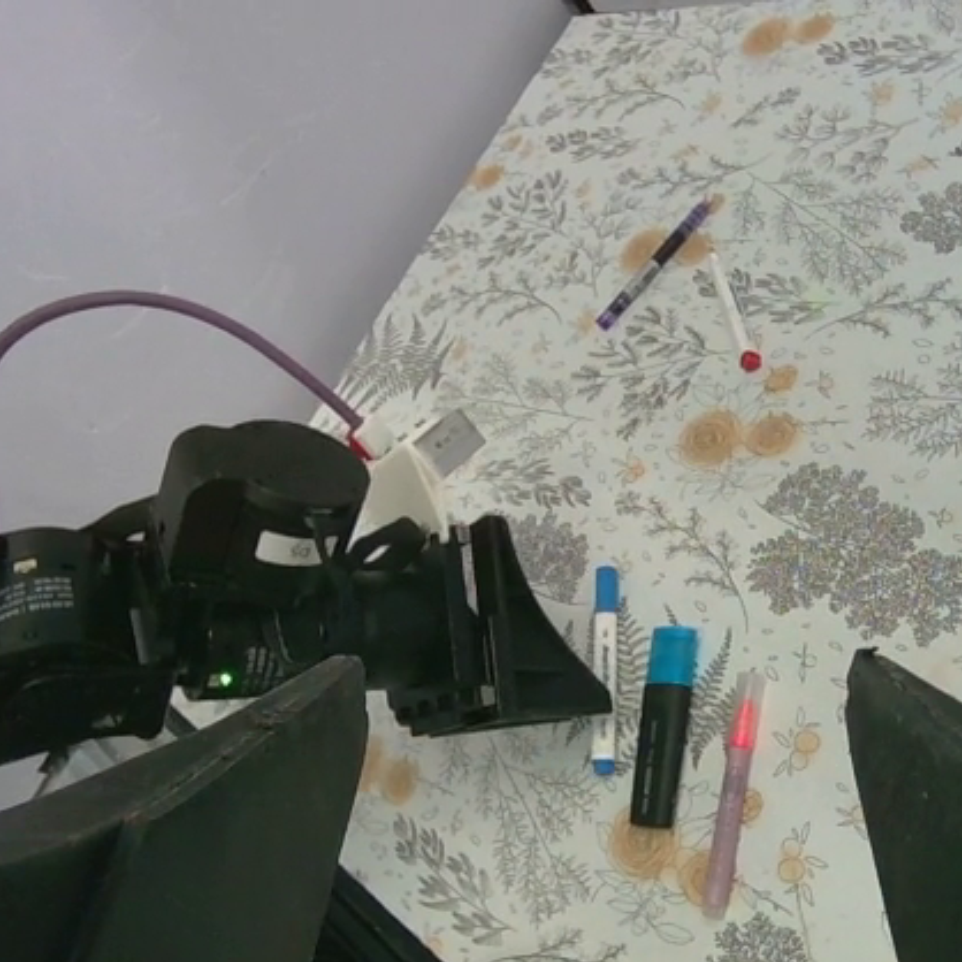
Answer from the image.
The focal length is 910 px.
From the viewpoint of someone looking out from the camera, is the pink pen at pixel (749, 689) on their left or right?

Right.

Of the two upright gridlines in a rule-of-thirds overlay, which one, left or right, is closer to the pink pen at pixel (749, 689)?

Right.

